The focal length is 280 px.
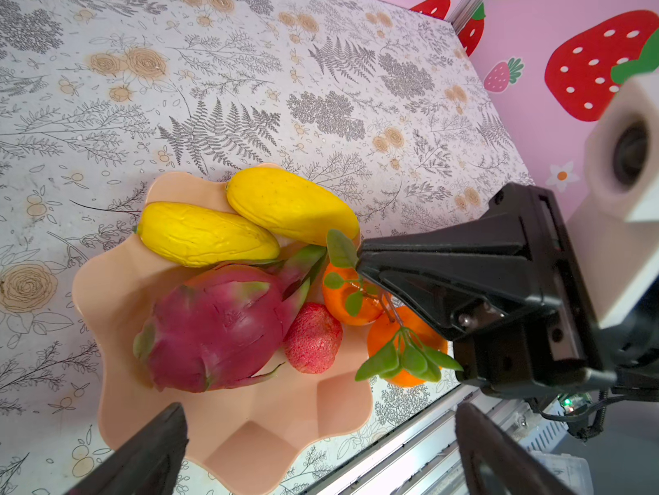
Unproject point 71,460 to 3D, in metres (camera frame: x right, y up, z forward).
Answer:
(-0.188, -0.144, 0.191)

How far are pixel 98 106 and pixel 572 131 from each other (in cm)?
84.3

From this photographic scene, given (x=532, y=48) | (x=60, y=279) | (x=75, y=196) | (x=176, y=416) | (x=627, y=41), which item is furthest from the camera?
(x=532, y=48)

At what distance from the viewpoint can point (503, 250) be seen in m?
0.133

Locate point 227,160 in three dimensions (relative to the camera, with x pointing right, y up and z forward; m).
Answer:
(-0.118, 0.093, 0.321)

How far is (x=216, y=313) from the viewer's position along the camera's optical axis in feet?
0.595

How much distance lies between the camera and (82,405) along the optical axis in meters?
0.204

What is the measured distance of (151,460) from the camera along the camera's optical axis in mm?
73

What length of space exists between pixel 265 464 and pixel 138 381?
107 mm

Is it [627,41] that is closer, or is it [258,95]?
[258,95]

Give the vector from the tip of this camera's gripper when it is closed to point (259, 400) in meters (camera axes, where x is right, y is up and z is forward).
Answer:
(-0.060, -0.074, 0.150)

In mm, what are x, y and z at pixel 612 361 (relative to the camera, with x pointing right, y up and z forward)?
(115, -43, 112)

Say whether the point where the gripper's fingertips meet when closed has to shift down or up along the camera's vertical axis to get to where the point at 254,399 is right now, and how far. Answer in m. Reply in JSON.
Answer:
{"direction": "down", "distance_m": 0.073}

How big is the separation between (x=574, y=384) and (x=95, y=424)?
29.9 cm

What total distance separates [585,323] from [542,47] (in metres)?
0.775

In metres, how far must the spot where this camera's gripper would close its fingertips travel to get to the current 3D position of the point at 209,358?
0.110

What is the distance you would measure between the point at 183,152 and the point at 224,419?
25.2cm

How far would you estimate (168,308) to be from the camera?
0.178 meters

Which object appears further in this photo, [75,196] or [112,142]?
[112,142]

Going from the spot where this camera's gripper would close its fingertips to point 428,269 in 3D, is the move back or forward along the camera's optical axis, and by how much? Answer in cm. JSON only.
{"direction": "forward", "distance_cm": 3.9}

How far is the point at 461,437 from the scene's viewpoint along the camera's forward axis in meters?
0.094

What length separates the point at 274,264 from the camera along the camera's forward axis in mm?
259

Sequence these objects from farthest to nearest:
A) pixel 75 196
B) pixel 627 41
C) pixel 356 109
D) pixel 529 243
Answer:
pixel 627 41 > pixel 356 109 > pixel 75 196 > pixel 529 243

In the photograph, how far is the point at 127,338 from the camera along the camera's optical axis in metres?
0.198

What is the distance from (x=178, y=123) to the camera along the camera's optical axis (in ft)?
1.024

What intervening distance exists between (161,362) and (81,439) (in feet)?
0.347

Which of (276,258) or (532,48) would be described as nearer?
(276,258)
